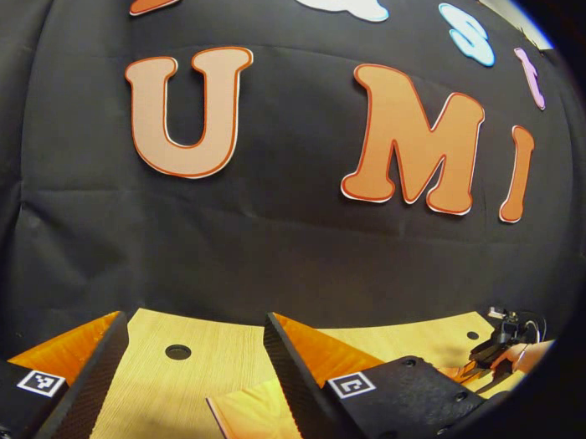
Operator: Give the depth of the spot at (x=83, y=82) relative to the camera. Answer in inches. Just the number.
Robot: 15.8
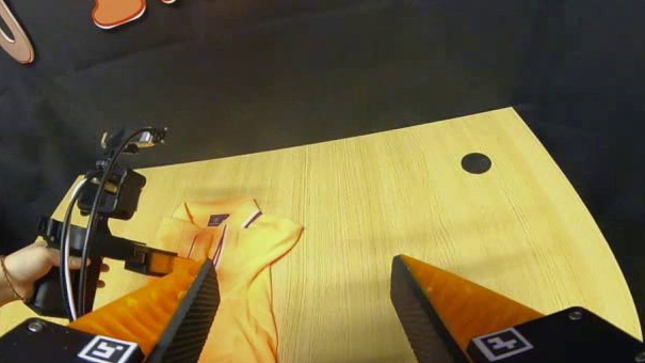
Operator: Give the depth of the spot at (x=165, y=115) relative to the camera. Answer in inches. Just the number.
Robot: 25.3
